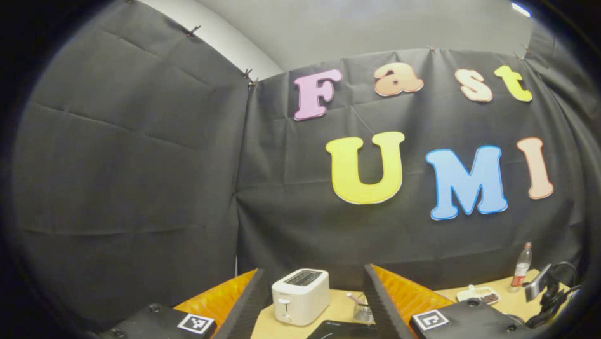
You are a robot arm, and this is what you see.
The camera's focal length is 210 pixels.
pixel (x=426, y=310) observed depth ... 64 millimetres
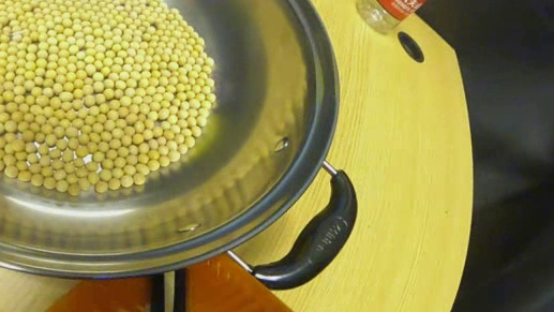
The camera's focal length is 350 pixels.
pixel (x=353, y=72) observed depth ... 344 millimetres
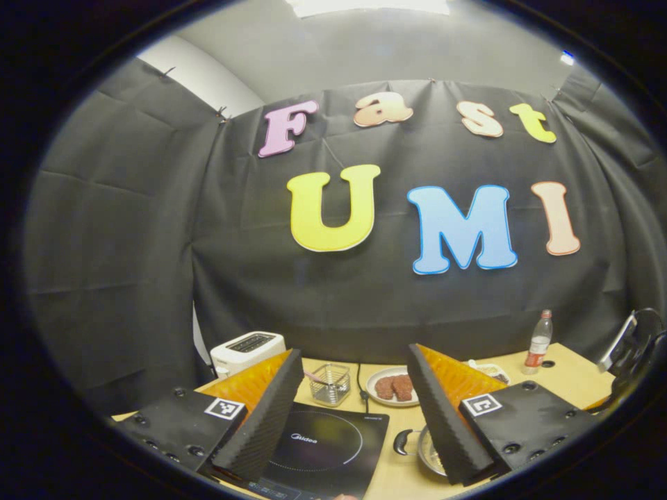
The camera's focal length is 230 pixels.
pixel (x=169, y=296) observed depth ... 736 millimetres
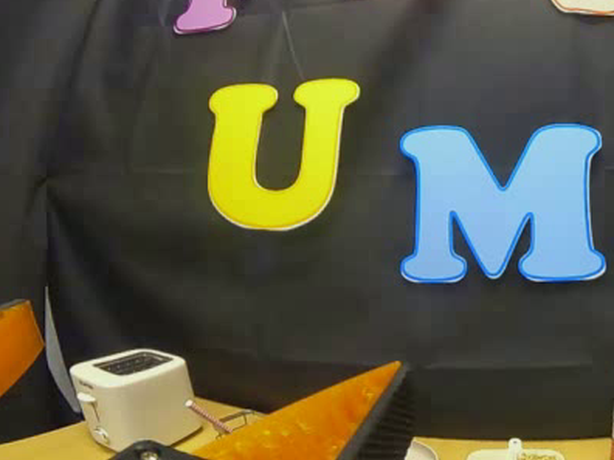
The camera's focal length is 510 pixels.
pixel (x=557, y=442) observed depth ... 736 millimetres
